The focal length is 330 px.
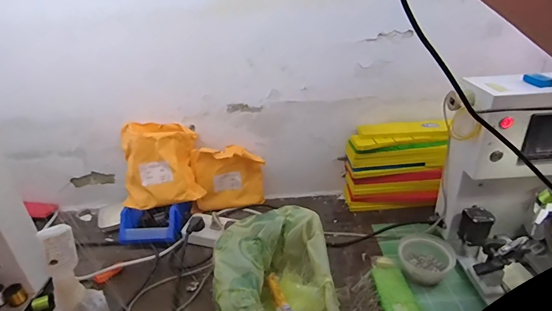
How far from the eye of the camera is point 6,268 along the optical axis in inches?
23.68

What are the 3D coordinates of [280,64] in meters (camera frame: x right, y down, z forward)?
(0.010, -0.206, 0.735)

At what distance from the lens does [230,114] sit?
0.78 meters

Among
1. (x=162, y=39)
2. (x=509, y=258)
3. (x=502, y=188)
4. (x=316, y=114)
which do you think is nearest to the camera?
(x=509, y=258)

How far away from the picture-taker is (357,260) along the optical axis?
702mm

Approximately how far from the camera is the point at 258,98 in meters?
0.77

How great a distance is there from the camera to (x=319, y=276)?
0.53 m

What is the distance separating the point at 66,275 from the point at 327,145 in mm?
608

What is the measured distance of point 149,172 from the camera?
2.433 ft

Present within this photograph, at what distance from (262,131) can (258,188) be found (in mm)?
155

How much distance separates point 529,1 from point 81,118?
880 millimetres

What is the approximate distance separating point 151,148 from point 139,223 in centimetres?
18.3

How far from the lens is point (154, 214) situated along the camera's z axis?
2.602 ft

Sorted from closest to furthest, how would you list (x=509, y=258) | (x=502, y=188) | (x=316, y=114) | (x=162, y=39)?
(x=509, y=258)
(x=502, y=188)
(x=162, y=39)
(x=316, y=114)

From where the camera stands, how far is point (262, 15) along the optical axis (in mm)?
690

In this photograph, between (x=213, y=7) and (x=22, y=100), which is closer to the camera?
(x=213, y=7)

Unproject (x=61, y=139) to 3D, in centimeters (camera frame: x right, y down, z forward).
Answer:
(-53.6, -3.9, 81.7)

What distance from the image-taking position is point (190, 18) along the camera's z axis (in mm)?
688

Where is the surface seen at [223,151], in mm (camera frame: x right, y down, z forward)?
(-130, -10, 806)

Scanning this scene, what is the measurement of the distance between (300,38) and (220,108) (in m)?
0.24

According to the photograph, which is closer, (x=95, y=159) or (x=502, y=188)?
(x=502, y=188)

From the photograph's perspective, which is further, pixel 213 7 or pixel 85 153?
pixel 85 153

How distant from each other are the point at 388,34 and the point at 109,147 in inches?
28.69
